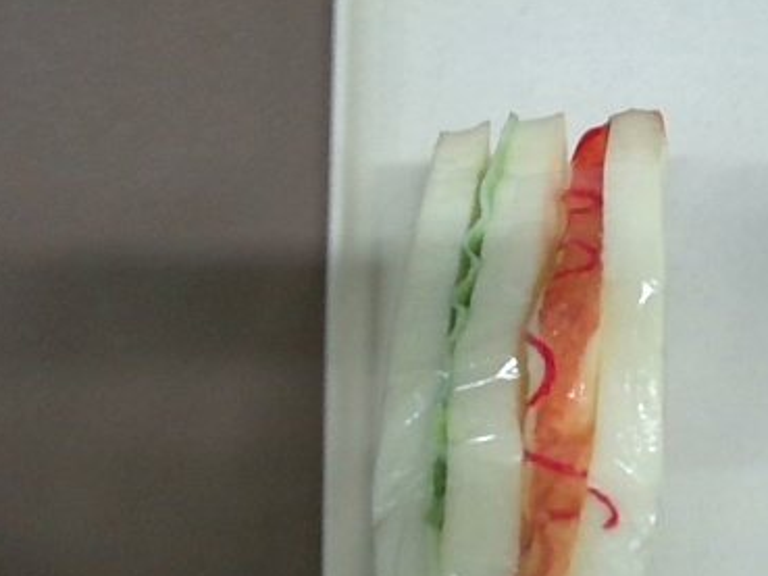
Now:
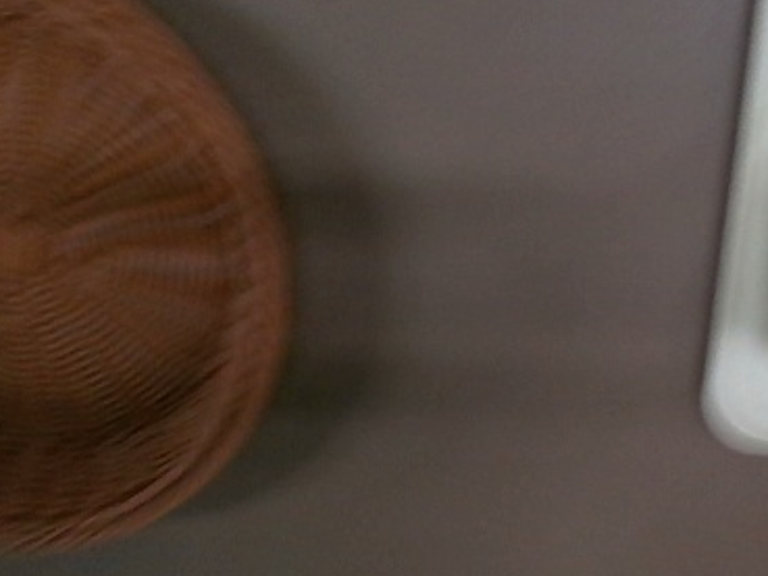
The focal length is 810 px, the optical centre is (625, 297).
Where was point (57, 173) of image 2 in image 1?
out of view
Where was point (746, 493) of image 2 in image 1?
out of view
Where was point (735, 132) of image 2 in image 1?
[325, 182]
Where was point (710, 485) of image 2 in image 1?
out of view
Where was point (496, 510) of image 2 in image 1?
out of view
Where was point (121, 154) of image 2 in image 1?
out of view
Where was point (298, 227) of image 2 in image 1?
out of view
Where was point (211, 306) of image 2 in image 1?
out of view
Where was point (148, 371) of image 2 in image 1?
out of view
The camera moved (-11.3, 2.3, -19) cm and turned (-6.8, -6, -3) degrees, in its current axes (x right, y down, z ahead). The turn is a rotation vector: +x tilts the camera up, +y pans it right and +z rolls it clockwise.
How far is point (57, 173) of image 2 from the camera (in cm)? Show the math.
Match in image 1: out of view, so can't triangulate
Depth ≈ 39.3 cm
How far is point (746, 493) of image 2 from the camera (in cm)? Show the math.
Match in image 1: out of view, so can't triangulate
Depth ≈ 46.4 cm
